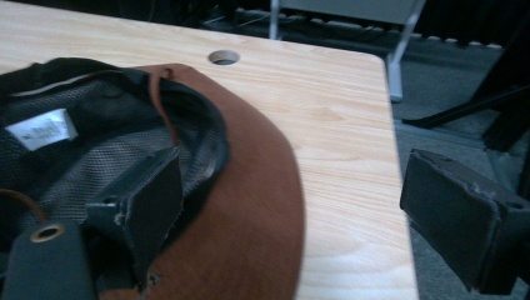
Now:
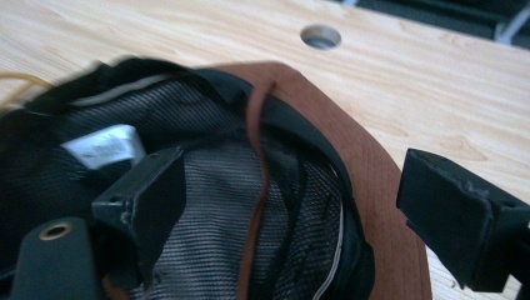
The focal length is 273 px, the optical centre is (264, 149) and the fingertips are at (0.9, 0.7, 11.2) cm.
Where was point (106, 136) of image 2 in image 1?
[42, 120]
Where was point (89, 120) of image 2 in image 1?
[27, 108]
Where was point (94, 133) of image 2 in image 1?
[32, 117]
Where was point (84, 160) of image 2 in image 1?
[24, 141]
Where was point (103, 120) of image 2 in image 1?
[39, 108]
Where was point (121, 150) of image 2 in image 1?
[56, 132]
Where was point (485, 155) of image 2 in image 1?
[342, 117]
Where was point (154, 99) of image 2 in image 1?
[82, 93]
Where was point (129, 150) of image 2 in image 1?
[63, 132]
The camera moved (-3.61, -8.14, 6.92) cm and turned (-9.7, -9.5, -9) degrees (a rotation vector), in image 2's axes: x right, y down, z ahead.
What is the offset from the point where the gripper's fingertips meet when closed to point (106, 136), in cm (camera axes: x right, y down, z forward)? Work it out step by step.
Same point in image 1: (42, 120)
Lens distortion: small
Corrected for the turn = (42, 120) rotated by (9.7, 9.5, 9) degrees = (112, 49)
Disparity in y = 49 - 136 = -87 px
Pixels from centre = 49 - 149 = -100 px
Depth = (focal length * move down - pixels from centre * move ahead) / disparity = (273 * (-8.14) - (-100) * 6.92) / (-87) = (-2222.22 - (-692)) / (-87) = -1530.22 / (-87) = 17.6 cm
Right of the camera = (x - centre x) * depth / focal length = (106 - 264) * 17.6 / 273 = -10.2 cm
Down from the camera = (y - centre y) * depth / focal length = (136 - 149) * 17.6 / 273 = -0.8 cm
Offset = (right, down, depth) - fingertips = (-10.2, -0.8, 17.6) - (0.9, 0.7, 11.2) = (-11.1, -1.5, 6.4) cm
Between the fingers? no
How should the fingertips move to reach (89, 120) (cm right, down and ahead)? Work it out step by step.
Same point in image 1: (27, 108)
Lens distortion: small
Corrected for the turn = (27, 108) rotated by (9.7, 9.5, 9) degrees = (100, 36)
Disparity in y = 36 - 120 = -84 px
Pixels from centre = 36 - 149 = -113 px
Depth = (focal length * move down - pixels from centre * move ahead) / disparity = (273 * (-8.14) - (-113) * 6.92) / (-84) = (-2222.22 - (-781.96)) / (-84) = -1440.26 / (-84) = 17.1 cm
Right of the camera = (x - centre x) * depth / focal length = (89 - 264) * 17.1 / 273 = -11.0 cm
Down from the camera = (y - centre y) * depth / focal length = (120 - 149) * 17.1 / 273 = -1.8 cm
Offset = (right, down, depth) - fingertips = (-11.0, -1.8, 17.1) - (0.9, 0.7, 11.2) = (-11.9, -2.5, 5.9) cm
Between the fingers? no
